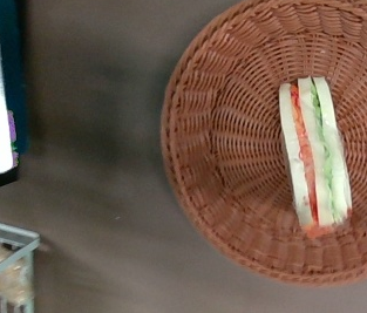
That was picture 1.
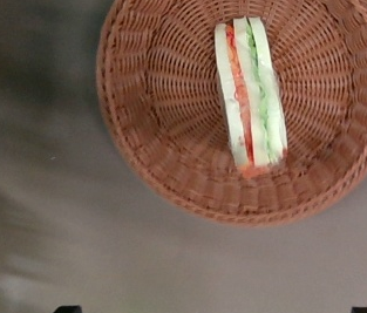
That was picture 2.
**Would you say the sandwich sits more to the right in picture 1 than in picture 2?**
yes

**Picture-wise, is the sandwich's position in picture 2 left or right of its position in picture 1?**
left

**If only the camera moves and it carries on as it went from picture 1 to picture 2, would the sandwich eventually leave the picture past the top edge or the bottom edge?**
the top edge

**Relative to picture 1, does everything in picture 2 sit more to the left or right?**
left

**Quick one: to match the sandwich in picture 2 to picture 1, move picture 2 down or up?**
down

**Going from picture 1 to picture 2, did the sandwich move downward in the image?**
no

